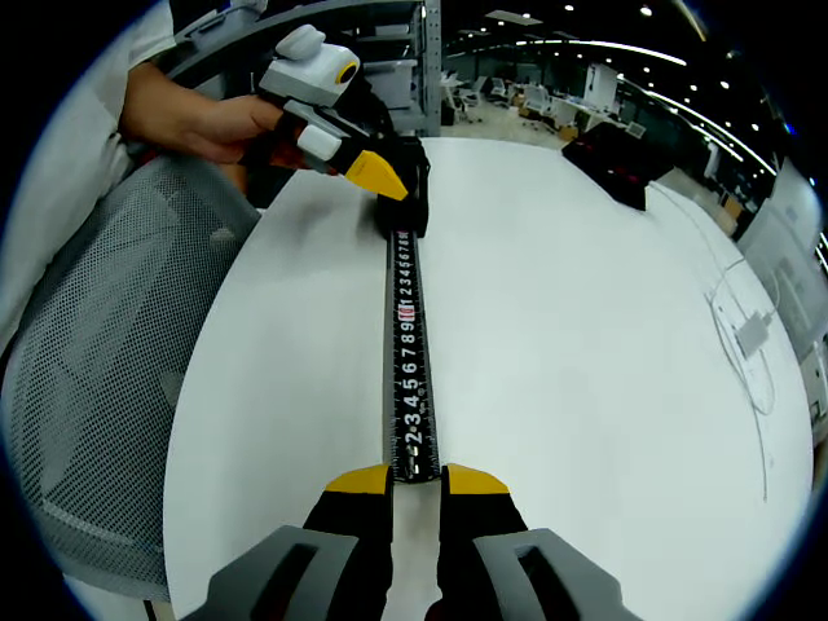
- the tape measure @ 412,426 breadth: 1 inch
